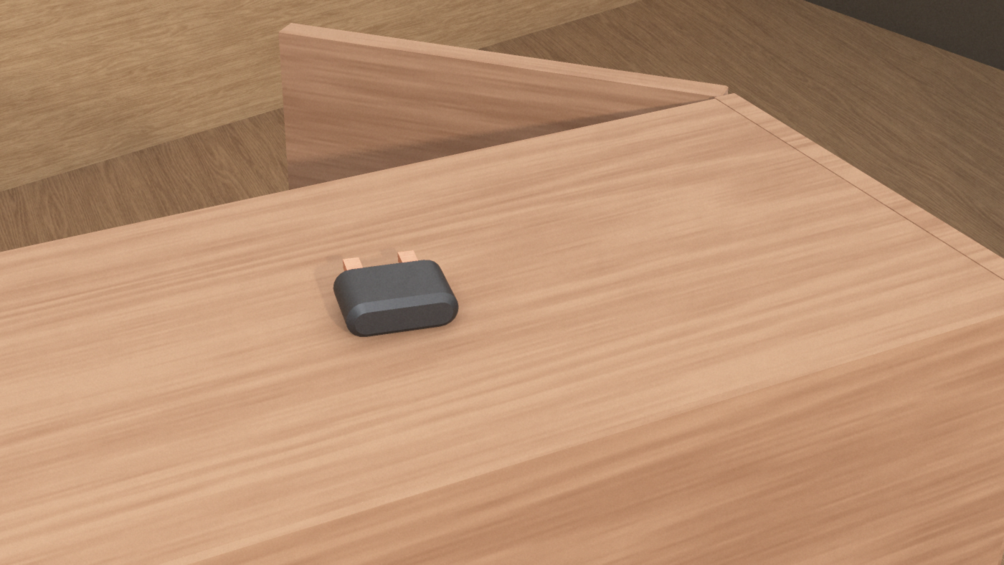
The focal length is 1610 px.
What's the distance from my viewpoint to the plug at (394, 296)? Round it. Tell me briefly.
Relative to the camera, the plug at (394, 296) sits at a depth of 60 cm.

the spot at pixel (270, 354) further than 100 cm from cam
(Y/N)
N.

Estimate the camera's range to the spot at pixel (964, 29). Round it. Tell me briefly.
The spot at pixel (964, 29) has a depth from the camera of 431 cm.

